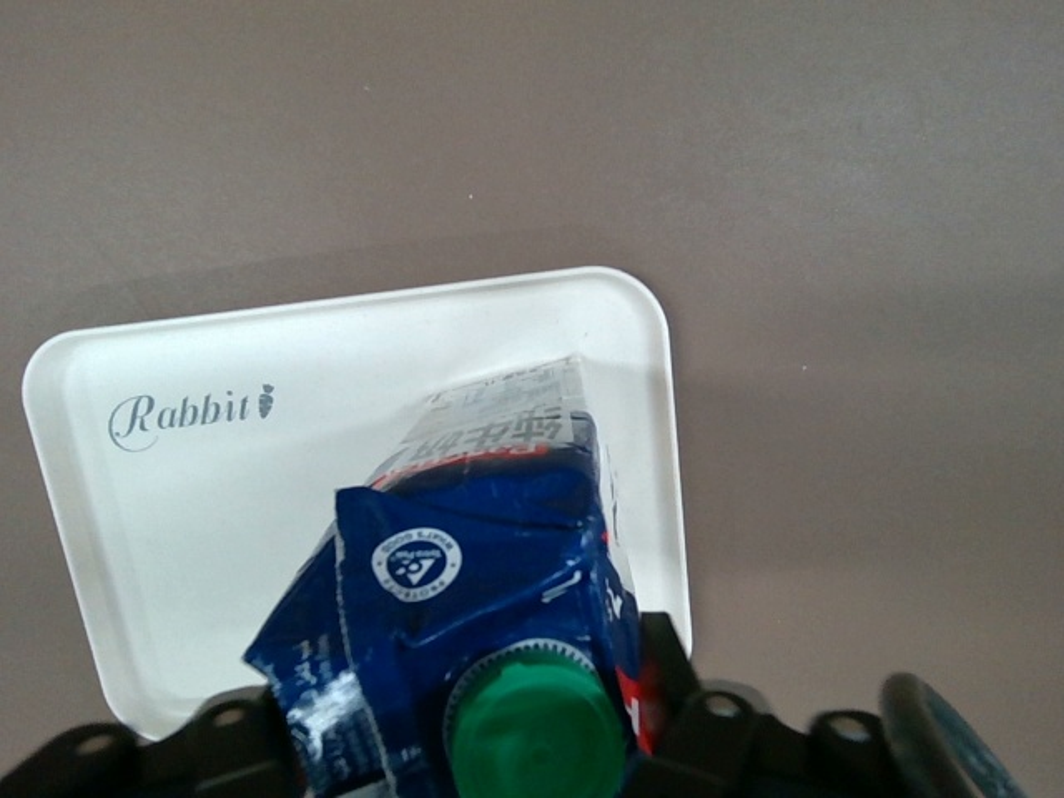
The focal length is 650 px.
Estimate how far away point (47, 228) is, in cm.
29.7
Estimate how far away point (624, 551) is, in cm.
31.3
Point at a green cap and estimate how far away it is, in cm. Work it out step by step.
Position in the image: (537, 732)
Opposite edges: (453, 724), (620, 724)
Apparent span = 620 − 453 = 167 px
True span ≈ 2.9 cm
Distance from the camera = focal length × true span ÷ apparent span = 650 × 2.9 ÷ 167 = 11.3 cm
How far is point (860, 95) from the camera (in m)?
0.278
